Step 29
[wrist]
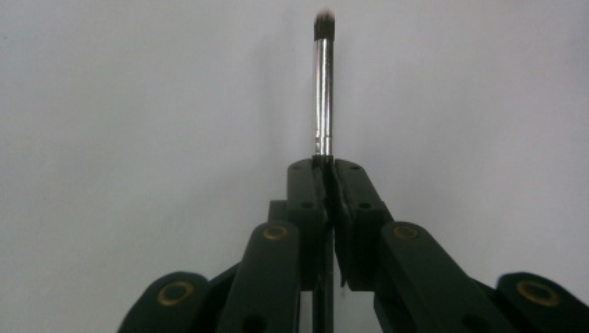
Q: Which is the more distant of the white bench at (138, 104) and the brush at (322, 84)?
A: the white bench
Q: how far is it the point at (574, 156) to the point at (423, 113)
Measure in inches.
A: roughly 3.6 in
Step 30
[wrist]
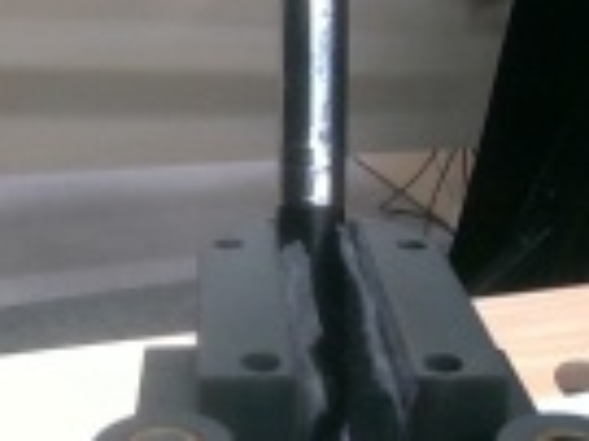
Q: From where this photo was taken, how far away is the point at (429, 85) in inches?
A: roughly 73.2 in
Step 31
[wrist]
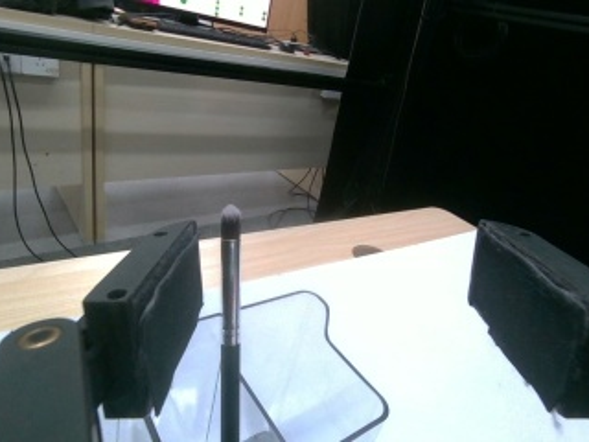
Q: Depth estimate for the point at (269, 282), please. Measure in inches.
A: roughly 13.9 in
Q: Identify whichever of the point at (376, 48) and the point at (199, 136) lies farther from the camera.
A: the point at (199, 136)
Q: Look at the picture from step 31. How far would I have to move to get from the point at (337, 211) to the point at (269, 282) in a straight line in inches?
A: roughly 48.9 in
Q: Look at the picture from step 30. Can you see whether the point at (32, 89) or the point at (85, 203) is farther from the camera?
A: the point at (85, 203)
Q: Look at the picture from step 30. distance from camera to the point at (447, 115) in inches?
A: roughly 75.9 in
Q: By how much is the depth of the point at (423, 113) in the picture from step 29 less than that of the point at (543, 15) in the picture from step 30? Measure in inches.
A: 46.9 in
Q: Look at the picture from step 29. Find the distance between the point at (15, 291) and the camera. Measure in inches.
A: roughly 4.1 in
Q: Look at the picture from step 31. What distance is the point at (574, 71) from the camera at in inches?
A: roughly 43.2 in
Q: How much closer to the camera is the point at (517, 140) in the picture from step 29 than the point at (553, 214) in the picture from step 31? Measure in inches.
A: 40.0 in
